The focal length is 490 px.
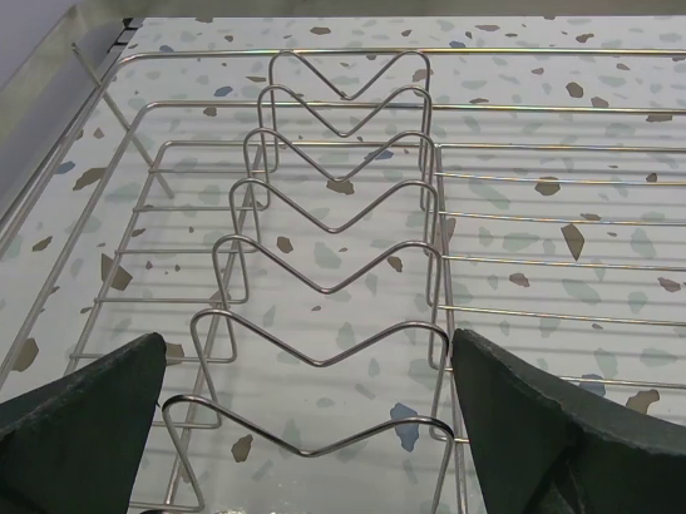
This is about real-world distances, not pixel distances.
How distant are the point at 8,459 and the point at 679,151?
0.383 meters

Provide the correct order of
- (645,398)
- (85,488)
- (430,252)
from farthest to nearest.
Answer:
(430,252) > (645,398) > (85,488)

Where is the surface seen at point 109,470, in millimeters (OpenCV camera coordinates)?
(-54, 49, 110)

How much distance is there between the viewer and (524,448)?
9.6 centimetres

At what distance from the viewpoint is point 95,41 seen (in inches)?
18.27

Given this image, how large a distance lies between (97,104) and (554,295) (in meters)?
0.360

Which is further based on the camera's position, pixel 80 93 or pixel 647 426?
pixel 80 93

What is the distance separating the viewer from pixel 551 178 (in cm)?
31.2

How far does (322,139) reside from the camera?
34.5cm

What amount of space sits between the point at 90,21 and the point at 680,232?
341 mm

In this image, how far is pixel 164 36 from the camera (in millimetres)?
446

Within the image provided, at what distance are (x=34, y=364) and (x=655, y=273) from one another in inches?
12.99

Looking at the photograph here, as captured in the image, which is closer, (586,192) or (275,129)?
(586,192)

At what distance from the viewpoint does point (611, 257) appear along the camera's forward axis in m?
0.272

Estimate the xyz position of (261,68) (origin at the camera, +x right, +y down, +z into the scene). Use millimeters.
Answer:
(-68, -157, 406)

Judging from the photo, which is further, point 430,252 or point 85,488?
point 430,252

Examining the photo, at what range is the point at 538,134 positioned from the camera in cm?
33.9

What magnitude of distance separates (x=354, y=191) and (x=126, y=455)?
22.2 cm

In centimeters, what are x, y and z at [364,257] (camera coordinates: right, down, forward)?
(1.2, 0.0, 27.9)

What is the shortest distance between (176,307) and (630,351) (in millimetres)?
231

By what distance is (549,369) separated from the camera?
232 mm

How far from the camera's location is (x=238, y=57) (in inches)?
16.45

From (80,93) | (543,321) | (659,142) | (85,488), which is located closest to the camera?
(85,488)
